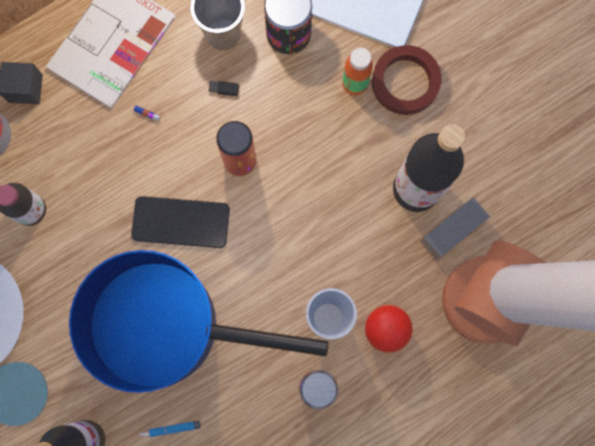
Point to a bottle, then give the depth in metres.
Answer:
(429, 169), 1.097 metres

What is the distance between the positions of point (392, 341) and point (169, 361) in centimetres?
34.0

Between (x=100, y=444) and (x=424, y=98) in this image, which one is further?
(x=424, y=98)

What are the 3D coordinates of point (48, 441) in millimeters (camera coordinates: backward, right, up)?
(-1046, -315, -277)

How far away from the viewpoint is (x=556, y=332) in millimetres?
1274

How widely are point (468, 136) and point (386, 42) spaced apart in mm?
202

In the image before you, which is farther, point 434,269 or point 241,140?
point 434,269

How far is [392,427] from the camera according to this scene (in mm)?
1247

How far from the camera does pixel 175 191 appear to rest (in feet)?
4.295

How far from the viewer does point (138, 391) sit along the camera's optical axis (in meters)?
1.142

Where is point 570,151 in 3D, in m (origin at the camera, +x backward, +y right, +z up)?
(-1.324, 0.438, 0.114)

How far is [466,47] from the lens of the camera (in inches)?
53.31

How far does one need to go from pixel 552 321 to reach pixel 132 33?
2.636 feet

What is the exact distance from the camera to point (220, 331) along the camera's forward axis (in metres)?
1.155

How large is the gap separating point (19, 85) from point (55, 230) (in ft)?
0.767

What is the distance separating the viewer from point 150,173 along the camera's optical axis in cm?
131.4

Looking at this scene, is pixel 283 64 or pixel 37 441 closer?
pixel 37 441

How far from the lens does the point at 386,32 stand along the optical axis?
52.96 inches
